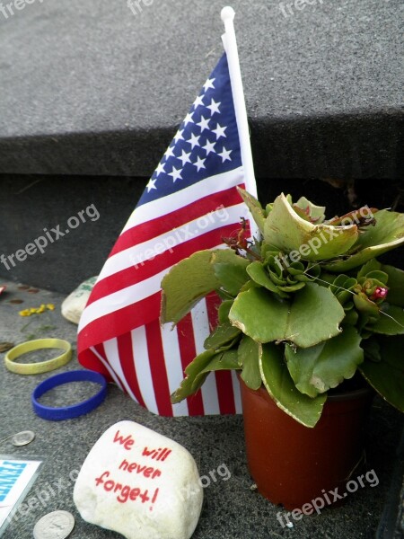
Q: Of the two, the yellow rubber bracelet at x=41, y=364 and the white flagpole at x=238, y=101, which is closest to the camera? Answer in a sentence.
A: The nearer to the camera, of the yellow rubber bracelet at x=41, y=364 and the white flagpole at x=238, y=101, is the white flagpole.
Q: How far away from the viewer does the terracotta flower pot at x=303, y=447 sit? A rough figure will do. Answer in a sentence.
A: Along the camera's viewing axis, the terracotta flower pot at x=303, y=447 is 64 centimeters out.
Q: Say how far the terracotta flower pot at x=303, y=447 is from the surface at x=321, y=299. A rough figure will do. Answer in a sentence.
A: distance from the terracotta flower pot at x=303, y=447 to the surface at x=321, y=299 is roughly 12 centimeters
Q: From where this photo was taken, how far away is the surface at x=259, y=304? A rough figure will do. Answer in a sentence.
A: From the lens, the surface at x=259, y=304 is about 61 centimeters away.
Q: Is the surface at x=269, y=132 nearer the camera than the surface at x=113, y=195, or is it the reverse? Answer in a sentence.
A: In the depth comparison of the surface at x=269, y=132 and the surface at x=113, y=195, the closer one is the surface at x=269, y=132.
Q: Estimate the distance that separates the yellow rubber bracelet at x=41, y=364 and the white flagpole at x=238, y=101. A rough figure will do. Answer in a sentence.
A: The direct distance between the yellow rubber bracelet at x=41, y=364 and the white flagpole at x=238, y=101 works out to 35 centimeters.
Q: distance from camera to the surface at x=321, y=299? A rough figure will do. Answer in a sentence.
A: Seen from the camera, the surface at x=321, y=299 lies at a depth of 60 centimeters.
